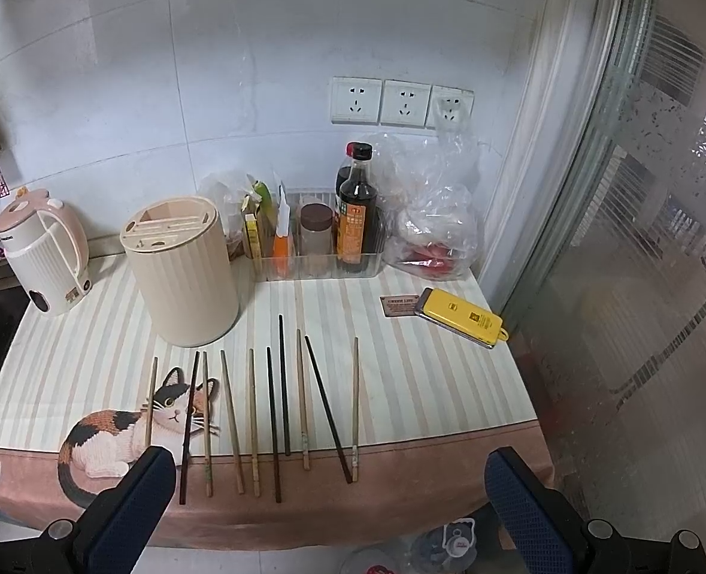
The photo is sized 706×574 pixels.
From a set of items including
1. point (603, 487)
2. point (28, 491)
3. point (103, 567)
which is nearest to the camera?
point (103, 567)

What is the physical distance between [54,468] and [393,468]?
20.51 inches

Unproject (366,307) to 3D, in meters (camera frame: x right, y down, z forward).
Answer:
(0.024, 0.036, 0.664)

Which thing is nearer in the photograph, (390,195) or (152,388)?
(152,388)

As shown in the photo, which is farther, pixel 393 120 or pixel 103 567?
pixel 393 120

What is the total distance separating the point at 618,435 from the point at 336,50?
2.621ft

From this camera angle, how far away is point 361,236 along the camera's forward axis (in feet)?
2.172

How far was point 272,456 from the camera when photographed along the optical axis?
45.3 centimetres

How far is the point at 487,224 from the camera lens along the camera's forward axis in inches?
29.15

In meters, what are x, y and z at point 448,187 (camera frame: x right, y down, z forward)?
(0.174, -0.186, 0.649)

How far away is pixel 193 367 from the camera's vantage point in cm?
54.1

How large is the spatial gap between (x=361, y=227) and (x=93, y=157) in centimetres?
54.9

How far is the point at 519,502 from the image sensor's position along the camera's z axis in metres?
0.083

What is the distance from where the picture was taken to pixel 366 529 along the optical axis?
1.535 feet

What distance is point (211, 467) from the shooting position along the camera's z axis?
0.430m

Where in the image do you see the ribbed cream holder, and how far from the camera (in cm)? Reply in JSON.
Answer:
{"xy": [187, 278], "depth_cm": 47.4}

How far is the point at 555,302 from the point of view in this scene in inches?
26.60

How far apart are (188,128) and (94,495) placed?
630 millimetres
